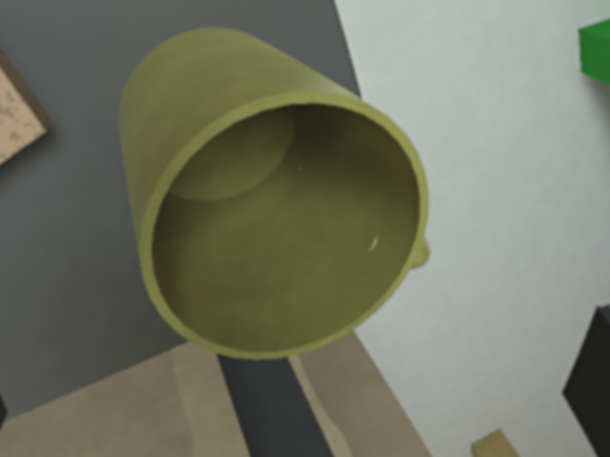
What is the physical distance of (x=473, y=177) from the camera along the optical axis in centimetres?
137.8

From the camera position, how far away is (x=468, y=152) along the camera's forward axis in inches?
52.41

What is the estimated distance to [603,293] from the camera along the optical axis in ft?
6.304

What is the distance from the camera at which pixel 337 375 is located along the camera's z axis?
0.611 m

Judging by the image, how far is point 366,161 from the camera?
0.611 feet

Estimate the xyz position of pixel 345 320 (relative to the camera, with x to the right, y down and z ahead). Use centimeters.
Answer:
(1.3, 3.0, 17.2)

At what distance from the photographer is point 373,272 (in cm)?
17.7

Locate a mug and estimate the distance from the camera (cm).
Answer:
(264, 197), 24.6 cm

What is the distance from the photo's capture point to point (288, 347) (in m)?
0.167

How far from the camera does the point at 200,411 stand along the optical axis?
2.023 ft

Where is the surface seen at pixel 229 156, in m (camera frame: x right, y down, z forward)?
(-0.035, -0.034, 0.246)
